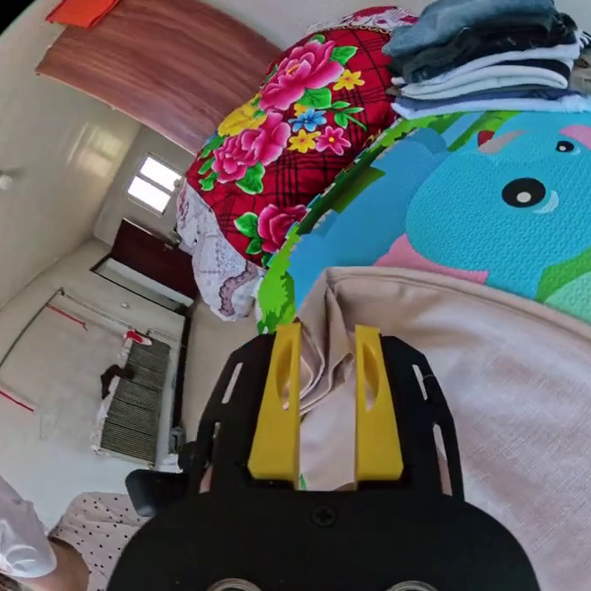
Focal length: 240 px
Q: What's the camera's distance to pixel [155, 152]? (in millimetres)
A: 3945 mm
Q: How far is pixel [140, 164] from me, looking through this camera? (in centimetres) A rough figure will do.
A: 402 cm
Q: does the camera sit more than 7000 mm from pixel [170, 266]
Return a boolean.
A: False
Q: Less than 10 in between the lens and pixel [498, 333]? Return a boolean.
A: True
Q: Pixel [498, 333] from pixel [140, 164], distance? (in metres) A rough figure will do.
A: 5.74 m
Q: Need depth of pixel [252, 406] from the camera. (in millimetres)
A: 73 mm
